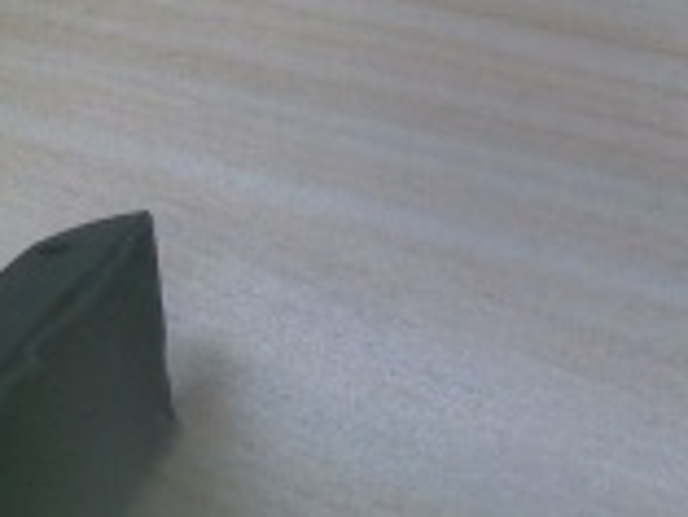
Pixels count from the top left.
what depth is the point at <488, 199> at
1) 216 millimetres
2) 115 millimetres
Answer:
2
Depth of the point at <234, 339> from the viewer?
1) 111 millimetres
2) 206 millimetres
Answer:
1
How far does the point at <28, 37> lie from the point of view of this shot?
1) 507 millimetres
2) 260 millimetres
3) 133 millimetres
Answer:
3
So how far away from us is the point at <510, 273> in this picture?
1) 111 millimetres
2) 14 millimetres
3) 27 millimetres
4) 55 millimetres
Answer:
1
